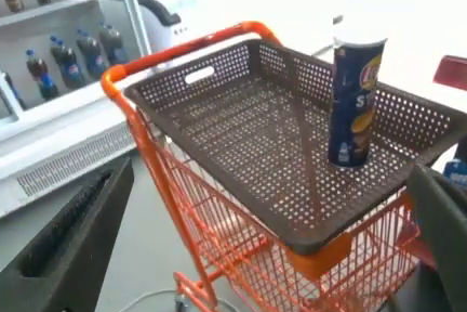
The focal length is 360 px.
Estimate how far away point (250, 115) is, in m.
0.72
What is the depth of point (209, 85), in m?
0.81
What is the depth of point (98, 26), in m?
1.66
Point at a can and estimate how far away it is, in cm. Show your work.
Position in the image: (356, 96)
Edges: (333, 98), (373, 104)
Size in the image = √((373 - 333)² + (104 - 98)²) = 40 px
Physical size ≈ 5.5 cm
Depth = focal length · physical size / size in the image = 360 · 5.5 / 40 = 49.5 cm
